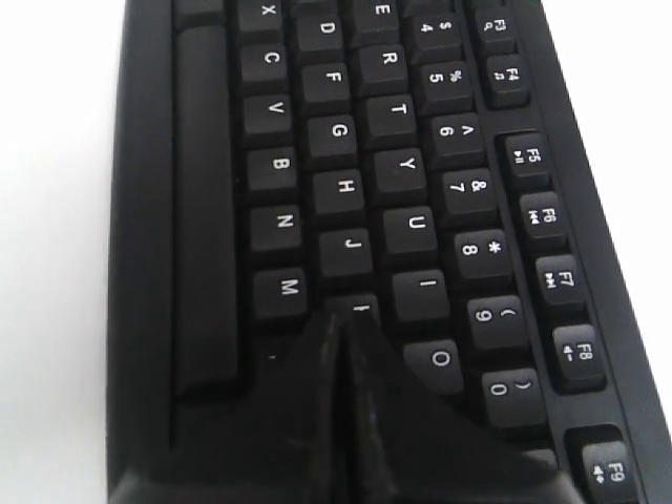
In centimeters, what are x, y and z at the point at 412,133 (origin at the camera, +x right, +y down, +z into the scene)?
(2.3, -2.9, 15.6)

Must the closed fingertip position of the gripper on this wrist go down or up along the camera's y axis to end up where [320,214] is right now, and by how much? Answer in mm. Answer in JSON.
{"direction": "up", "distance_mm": 38}

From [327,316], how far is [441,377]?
1.55 inches

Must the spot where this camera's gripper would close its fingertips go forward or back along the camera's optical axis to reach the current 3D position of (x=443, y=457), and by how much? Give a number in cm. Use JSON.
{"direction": "back", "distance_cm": 6.1}

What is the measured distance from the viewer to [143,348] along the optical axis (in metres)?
0.139

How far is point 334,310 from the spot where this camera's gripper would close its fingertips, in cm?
2.2

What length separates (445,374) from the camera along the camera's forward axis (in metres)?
0.132

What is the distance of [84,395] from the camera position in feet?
0.489

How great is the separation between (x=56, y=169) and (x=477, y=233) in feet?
0.447

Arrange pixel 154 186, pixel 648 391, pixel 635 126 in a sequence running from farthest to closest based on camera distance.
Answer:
pixel 635 126
pixel 154 186
pixel 648 391

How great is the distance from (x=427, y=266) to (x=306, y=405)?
0.251 ft

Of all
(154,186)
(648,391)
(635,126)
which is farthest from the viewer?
(635,126)

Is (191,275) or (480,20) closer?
(191,275)

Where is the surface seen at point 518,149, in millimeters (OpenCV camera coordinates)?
(54, -24, 153)

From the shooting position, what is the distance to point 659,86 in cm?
18.5

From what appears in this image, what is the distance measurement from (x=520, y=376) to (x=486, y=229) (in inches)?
1.57

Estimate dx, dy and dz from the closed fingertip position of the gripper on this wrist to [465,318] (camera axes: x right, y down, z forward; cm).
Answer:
(3.3, -1.0, 1.7)

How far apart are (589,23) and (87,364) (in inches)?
8.08

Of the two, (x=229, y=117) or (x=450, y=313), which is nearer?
(x=450, y=313)

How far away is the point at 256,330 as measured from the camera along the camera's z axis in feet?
0.451

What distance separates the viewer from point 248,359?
0.444ft

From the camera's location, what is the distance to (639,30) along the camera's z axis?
0.630ft

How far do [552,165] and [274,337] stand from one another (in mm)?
94

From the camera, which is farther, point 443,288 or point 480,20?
point 480,20

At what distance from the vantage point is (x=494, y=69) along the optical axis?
16.2cm

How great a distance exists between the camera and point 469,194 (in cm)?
14.8

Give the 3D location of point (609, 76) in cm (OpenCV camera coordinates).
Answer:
(9.7, -5.5, 18.5)
